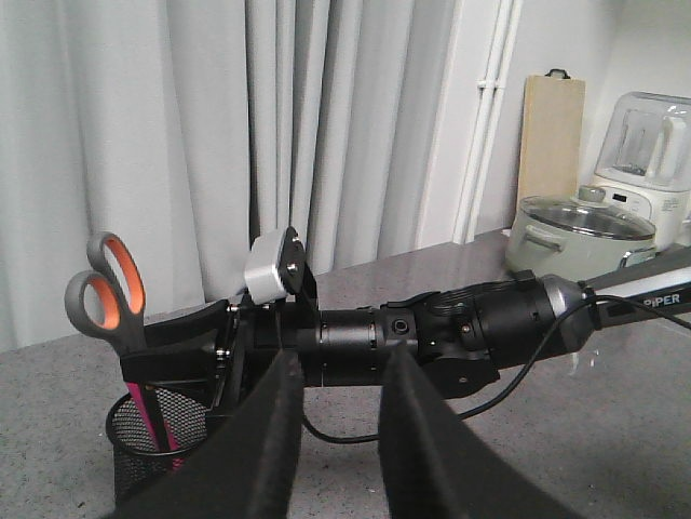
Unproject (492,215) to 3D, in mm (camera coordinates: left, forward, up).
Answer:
(-360, 1308, 55)

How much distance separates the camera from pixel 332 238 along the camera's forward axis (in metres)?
0.95

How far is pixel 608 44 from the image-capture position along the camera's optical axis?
139.7 cm

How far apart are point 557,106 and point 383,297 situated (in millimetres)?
750

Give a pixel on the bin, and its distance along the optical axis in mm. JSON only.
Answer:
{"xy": [146, 434], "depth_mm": 407}

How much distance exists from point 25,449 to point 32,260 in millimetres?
216

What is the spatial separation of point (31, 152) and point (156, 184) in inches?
5.61

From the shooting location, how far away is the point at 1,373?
0.59 m

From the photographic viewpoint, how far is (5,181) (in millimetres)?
568

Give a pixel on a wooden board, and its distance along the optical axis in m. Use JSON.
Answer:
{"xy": [551, 130], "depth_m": 1.309}

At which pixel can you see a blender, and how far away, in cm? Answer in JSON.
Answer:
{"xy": [647, 142], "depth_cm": 130.1}

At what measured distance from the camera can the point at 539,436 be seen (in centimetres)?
60.1

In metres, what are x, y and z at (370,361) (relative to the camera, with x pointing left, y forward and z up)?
(-0.017, 0.372, -0.086)

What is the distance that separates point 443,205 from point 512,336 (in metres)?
0.80

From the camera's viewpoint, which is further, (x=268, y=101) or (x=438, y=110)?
(x=438, y=110)

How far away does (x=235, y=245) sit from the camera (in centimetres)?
84.4

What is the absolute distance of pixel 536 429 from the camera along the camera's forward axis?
61.1 cm

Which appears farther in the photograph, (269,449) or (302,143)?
(302,143)

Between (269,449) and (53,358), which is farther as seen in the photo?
(53,358)

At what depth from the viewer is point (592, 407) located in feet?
2.19

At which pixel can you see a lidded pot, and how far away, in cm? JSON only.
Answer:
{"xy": [583, 231], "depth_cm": 91.4}
